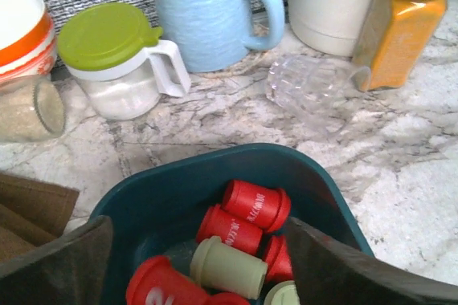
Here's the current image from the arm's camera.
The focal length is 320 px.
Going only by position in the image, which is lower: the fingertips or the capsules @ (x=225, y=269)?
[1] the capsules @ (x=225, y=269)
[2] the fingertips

[1] the capsules @ (x=225, y=269)

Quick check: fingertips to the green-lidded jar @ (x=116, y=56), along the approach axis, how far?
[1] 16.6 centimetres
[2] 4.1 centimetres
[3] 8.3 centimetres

[1] 16.6 centimetres

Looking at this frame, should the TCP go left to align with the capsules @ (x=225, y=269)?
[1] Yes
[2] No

[2] No

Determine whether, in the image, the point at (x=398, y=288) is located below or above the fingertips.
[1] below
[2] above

[1] below

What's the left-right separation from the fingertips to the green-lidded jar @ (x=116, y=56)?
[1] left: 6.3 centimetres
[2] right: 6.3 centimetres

[1] left: 6.3 centimetres

